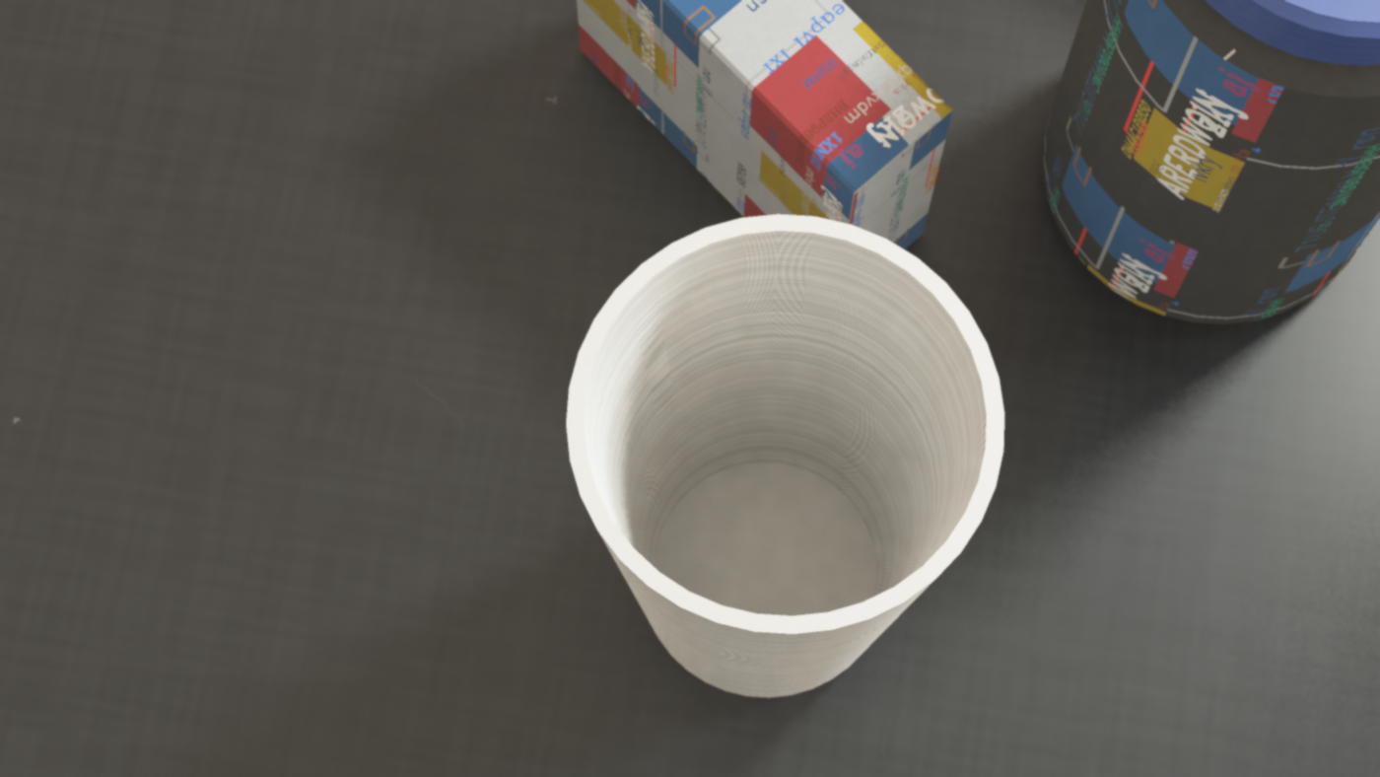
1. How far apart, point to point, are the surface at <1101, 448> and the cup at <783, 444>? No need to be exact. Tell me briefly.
I'd say 0.07m.
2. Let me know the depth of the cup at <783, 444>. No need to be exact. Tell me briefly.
Approximately 0.57m.
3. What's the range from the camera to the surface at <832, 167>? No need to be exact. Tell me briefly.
About 0.53m from the camera.
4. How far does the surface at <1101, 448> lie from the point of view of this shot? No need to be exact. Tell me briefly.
Around 0.59m.
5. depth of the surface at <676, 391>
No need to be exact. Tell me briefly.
About 0.53m.
